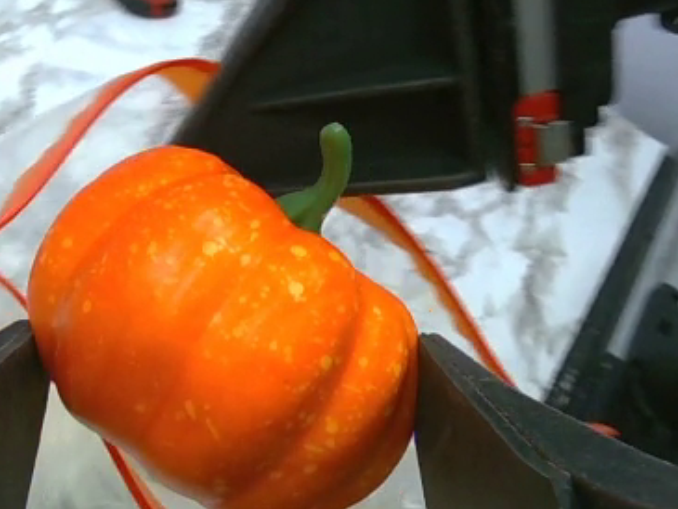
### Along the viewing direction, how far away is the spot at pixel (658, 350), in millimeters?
521 mm

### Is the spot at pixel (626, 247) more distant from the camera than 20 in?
yes

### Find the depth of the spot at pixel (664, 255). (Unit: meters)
0.620 m

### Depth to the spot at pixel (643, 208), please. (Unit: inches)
25.4 in

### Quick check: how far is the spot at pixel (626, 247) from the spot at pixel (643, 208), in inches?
2.1 in

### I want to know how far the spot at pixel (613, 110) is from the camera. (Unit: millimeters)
711 mm

